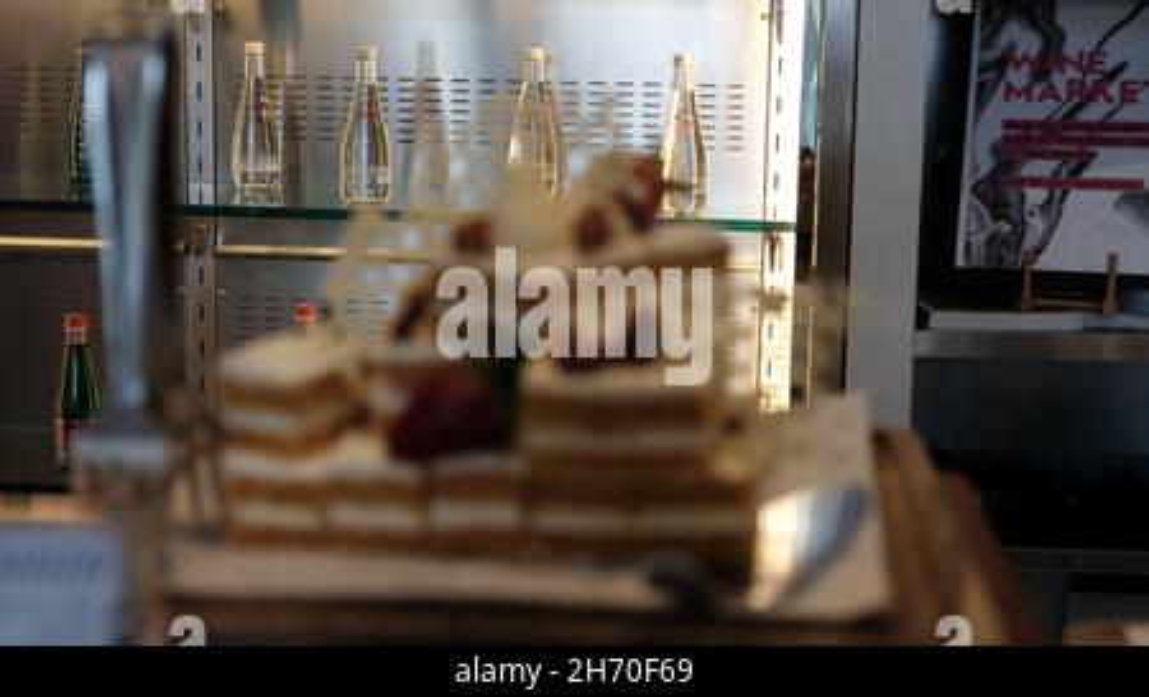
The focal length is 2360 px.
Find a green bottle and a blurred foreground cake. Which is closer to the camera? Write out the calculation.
Green bottle: at (75, 386), depth ≈ 288.6 cm
Blurred foreground cake: at (501, 412), depth ≈ 117.0 cm
Compare the depths: 117.0 < 288.6
Answer: blurred foreground cake
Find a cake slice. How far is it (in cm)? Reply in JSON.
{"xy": [287, 394], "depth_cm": 117.6}
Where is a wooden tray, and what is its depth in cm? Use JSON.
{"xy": [386, 611], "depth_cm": 113.6}
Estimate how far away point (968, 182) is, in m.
2.734
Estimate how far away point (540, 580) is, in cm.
114.3
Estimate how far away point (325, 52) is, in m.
2.936
